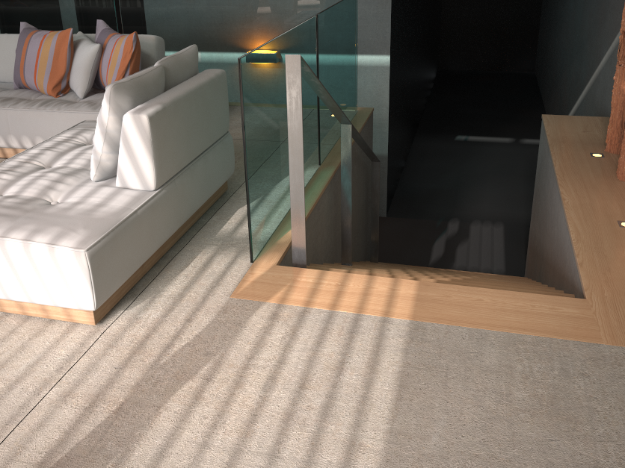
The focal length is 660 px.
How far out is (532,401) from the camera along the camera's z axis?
2.27m

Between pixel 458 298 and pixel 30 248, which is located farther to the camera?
pixel 458 298

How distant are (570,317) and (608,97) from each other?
3.59m

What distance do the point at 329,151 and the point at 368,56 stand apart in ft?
7.51

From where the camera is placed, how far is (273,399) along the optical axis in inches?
90.0

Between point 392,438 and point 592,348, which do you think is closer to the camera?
point 392,438

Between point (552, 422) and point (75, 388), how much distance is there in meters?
1.61

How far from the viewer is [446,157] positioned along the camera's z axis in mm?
8879

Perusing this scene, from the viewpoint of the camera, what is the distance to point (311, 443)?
82.7 inches

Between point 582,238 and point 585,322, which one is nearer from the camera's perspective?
point 585,322

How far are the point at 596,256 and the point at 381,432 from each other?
62.9 inches

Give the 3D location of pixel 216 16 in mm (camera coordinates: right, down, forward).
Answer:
(-819, -1856, 5497)

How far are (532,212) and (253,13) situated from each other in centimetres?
287

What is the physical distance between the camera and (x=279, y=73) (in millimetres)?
3280

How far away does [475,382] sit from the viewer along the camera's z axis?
2.36 meters

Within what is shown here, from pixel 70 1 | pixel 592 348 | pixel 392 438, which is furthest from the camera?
pixel 70 1

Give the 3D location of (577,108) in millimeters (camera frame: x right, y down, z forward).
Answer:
(2920, -1389, 7326)

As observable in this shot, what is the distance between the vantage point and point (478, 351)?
251 centimetres

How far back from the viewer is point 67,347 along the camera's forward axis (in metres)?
2.57

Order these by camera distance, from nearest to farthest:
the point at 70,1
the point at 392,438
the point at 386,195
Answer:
the point at 392,438 → the point at 70,1 → the point at 386,195

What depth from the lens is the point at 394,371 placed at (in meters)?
2.42

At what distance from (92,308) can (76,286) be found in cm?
11

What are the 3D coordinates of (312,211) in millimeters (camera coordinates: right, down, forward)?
(1, -130, 3793)
